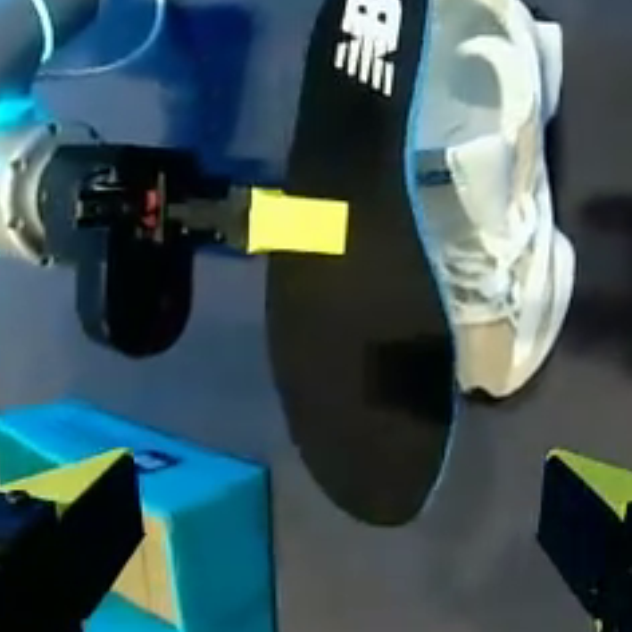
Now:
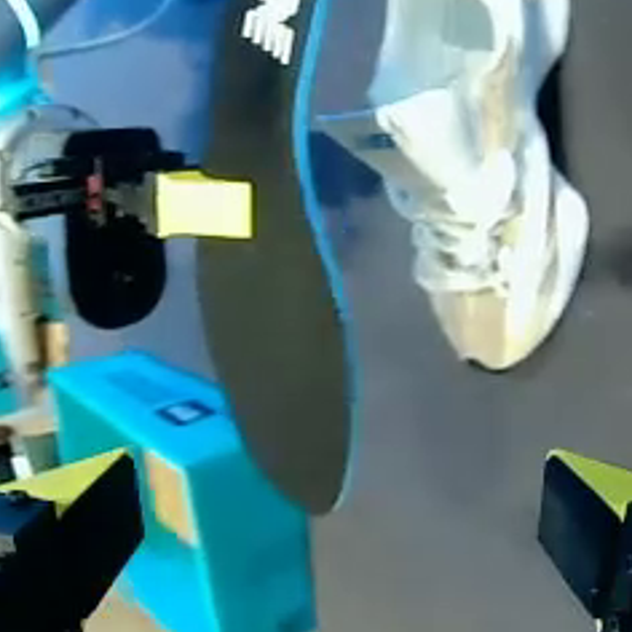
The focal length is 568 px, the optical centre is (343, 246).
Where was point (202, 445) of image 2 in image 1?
[182, 490]
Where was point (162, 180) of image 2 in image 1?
[255, 194]
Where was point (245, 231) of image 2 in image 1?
[338, 248]
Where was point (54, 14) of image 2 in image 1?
[71, 30]
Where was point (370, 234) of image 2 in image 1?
hidden
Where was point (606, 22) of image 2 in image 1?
[590, 90]
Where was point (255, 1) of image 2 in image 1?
[347, 36]
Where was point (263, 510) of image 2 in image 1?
[237, 557]
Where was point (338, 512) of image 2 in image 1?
[312, 558]
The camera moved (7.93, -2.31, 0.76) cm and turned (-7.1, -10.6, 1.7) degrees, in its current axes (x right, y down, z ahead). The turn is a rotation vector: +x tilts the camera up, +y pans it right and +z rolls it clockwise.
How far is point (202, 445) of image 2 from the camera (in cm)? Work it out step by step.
Match in image 1: (182, 490)
Lens distortion: too large to triangulate
Estimated depth: about 49.8 cm
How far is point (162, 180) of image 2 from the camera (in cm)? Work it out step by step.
Match in image 1: (255, 194)
Lens distortion: too large to triangulate
Estimated depth: about 22.2 cm
